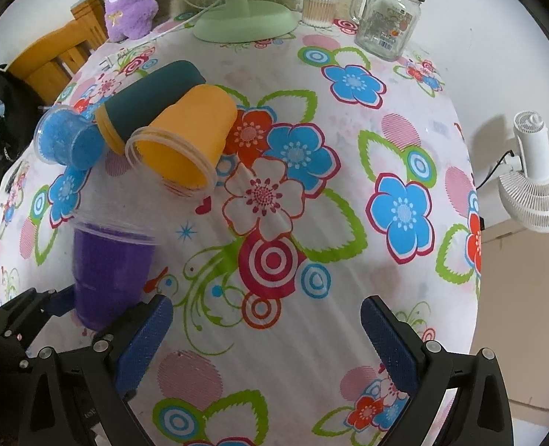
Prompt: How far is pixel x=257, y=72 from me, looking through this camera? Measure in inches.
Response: 9.2 inches

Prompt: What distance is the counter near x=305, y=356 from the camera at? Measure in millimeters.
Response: 154 millimeters

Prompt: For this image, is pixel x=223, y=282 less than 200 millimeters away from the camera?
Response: yep

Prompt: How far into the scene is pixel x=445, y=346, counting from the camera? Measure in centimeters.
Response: 15.4 centimeters

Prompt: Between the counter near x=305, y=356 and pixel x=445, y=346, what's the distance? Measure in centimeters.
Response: 14.8 centimeters

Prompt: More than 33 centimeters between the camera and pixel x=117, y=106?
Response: nope

